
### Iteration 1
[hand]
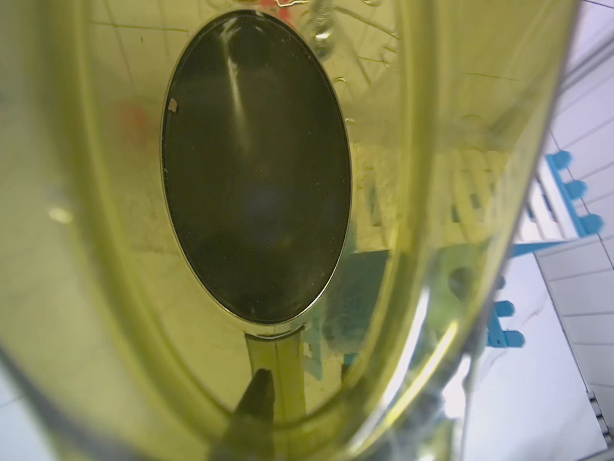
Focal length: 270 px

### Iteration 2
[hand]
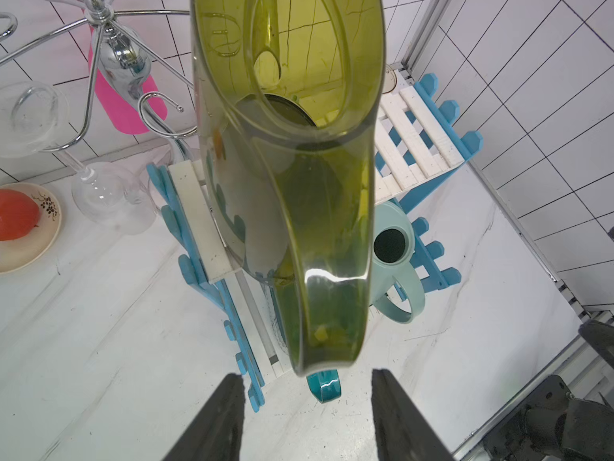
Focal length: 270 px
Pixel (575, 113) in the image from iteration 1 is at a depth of 24.2 inches.
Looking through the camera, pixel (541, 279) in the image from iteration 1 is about 26.5 inches away.
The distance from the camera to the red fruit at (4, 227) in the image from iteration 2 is 14.9 inches.
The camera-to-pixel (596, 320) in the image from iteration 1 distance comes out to 23.7 inches.
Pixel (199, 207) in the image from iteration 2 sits 8.0 inches from the camera.
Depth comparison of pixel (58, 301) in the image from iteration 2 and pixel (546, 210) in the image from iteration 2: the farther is pixel (546, 210) in the image from iteration 2.
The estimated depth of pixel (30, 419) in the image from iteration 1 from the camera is 13.0 inches.
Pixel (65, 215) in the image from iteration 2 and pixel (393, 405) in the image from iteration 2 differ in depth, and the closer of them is pixel (393, 405) in the image from iteration 2.
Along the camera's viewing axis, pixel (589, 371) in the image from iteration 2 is 21.3 inches out.
